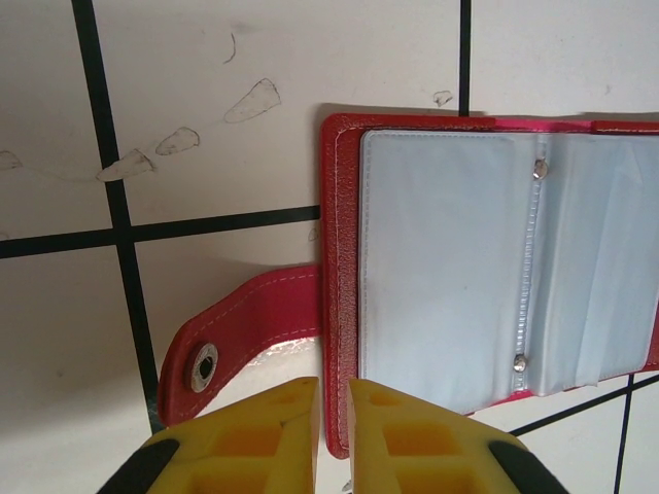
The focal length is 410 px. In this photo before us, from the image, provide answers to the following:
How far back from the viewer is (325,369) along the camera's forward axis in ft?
0.399

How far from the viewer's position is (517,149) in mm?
127

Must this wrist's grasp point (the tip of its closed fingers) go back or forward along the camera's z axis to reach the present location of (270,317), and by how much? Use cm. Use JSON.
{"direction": "forward", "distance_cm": 1.7}

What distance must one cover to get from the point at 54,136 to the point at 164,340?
0.054 m

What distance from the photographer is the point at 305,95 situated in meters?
0.106

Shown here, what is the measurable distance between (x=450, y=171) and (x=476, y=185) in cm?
1.1

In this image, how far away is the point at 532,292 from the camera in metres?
0.142

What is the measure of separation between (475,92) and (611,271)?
0.291 feet

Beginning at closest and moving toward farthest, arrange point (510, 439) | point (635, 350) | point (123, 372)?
point (510, 439)
point (123, 372)
point (635, 350)

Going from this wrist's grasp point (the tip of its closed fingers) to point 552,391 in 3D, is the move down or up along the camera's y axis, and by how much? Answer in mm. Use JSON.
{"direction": "down", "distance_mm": 20}

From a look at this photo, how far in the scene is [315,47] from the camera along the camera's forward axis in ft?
0.343

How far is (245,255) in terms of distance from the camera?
0.357ft

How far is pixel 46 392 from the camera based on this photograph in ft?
0.320

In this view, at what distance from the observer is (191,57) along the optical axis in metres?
0.094

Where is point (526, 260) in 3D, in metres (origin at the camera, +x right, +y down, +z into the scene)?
(0.067, 0.004, 0.137)

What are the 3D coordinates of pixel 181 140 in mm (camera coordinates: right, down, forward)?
(-35, -26, 97)

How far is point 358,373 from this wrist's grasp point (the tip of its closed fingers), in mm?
31

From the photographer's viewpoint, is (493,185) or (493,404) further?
(493,404)

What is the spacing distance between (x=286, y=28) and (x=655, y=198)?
15.0 centimetres

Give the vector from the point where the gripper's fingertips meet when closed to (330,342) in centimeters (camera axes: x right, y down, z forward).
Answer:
(-0.1, -0.7, 2.5)

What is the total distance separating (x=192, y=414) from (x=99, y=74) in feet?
0.247

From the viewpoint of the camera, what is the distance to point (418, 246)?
0.120 m

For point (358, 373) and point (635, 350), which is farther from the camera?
point (635, 350)

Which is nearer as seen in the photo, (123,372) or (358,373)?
(123,372)

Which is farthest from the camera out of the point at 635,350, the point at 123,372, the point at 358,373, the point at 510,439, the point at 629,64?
the point at 635,350

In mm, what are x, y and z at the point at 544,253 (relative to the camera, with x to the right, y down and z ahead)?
(75, 1, 140)

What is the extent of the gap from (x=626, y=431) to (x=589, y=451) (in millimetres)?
26
